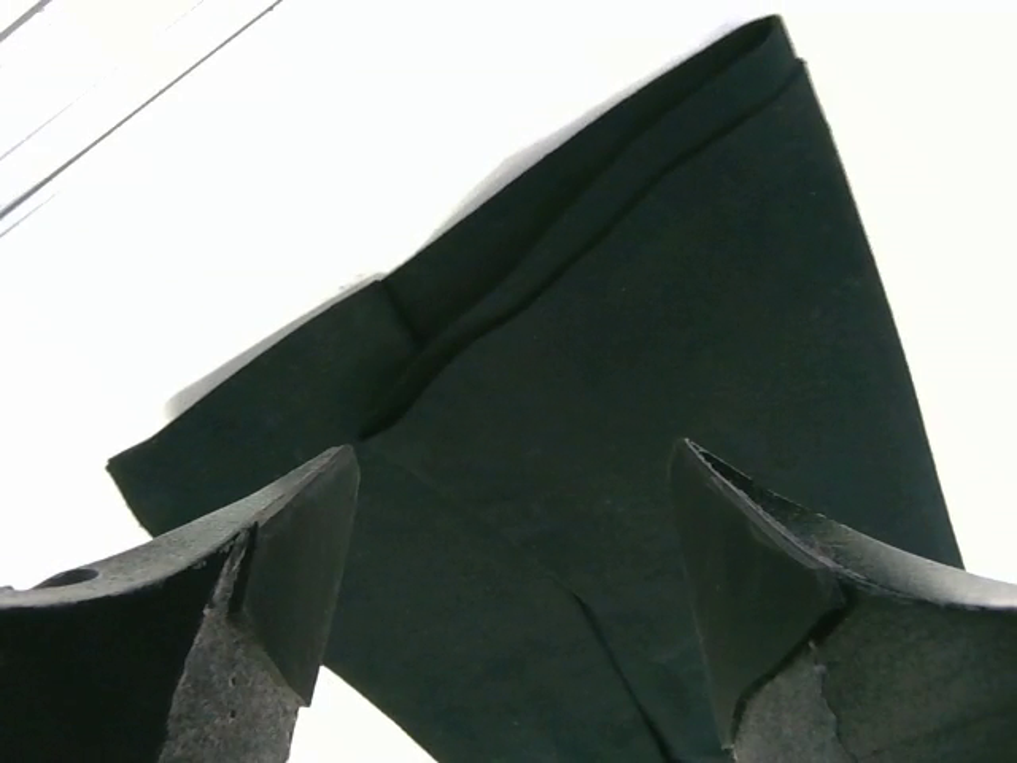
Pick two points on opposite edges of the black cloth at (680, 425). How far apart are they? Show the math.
Actual size ≈ 27.0 cm
Opposite edges: (333, 668), (881, 285)
Size in the image = √((881 - 333)² + (668 - 285)²) = 669 px
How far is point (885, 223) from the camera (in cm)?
21.0
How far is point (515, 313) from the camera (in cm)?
20.5
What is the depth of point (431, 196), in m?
0.183
